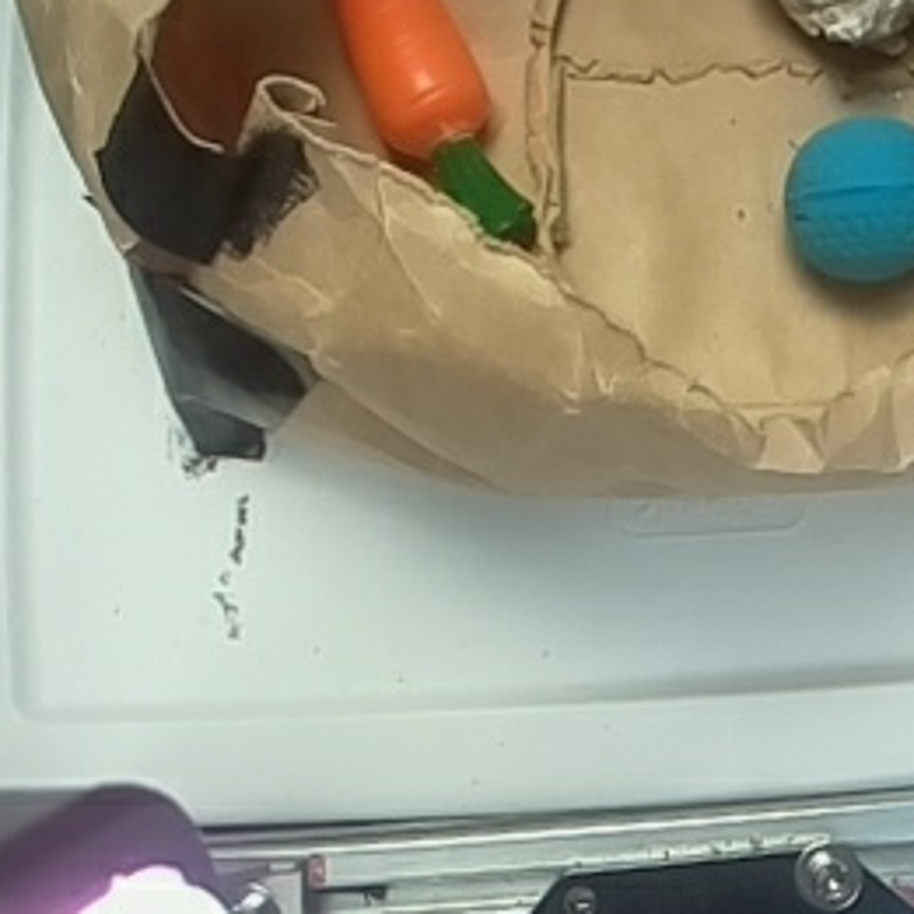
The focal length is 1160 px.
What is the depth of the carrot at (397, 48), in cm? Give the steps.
True size ≈ 2.9 cm
Opposite edges: (350, 68), (458, 25)
Size in the image = sqrt((458 - 350)^2 + (68 - 25)^2) = 116 px
Depth = focal length * true size / size in the image = 1160 * 2.9 / 116 = 29.0 cm
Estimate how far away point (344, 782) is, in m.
0.29
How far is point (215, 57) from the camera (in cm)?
30.0
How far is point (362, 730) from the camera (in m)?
0.29
